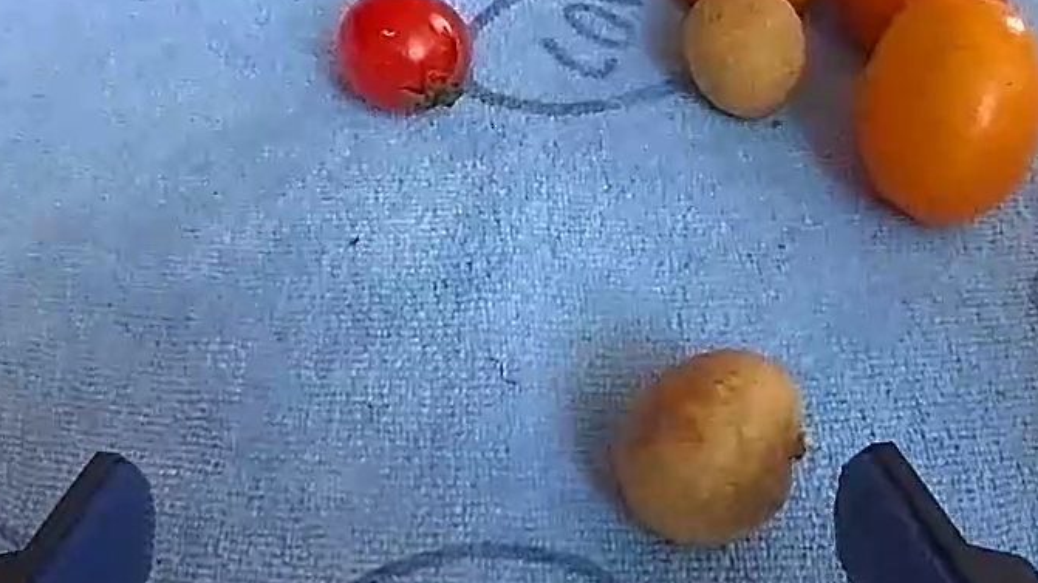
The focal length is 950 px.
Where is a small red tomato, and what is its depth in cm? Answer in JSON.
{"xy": [404, 45], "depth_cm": 18.3}
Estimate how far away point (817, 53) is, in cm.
20.2
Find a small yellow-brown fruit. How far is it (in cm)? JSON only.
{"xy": [713, 436], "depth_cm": 12.0}
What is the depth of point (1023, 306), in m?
0.155
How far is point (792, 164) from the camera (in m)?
0.181
